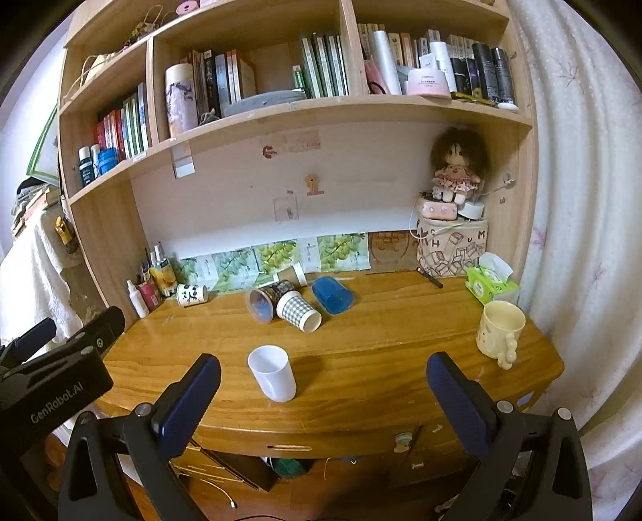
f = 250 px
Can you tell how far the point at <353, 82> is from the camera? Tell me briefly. It's 33.8 centimetres away.
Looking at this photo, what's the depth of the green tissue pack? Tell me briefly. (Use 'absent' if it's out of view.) About 48.8 centimetres from the camera.
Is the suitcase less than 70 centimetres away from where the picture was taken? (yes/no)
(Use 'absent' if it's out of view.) absent
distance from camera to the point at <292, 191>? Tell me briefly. Depth: 68.3 centimetres.
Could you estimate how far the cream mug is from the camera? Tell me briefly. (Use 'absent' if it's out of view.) It's about 34.8 centimetres away.
